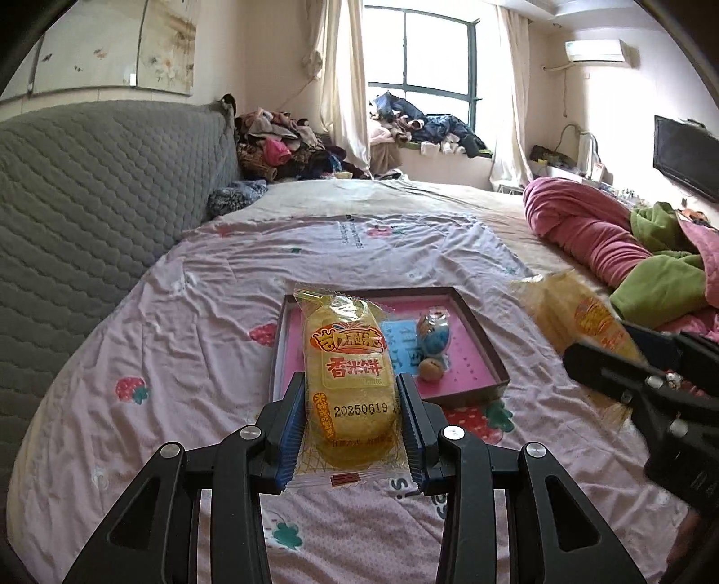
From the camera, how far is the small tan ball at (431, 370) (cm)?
~34.1 centimetres
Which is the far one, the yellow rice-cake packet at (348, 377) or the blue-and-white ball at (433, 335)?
The blue-and-white ball
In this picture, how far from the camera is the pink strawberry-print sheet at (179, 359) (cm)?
~36.9 centimetres
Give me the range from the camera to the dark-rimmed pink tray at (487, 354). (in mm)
~374 millimetres
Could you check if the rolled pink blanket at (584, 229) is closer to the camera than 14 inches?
Nope
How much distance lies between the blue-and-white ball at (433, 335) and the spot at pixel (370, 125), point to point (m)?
~2.550 metres
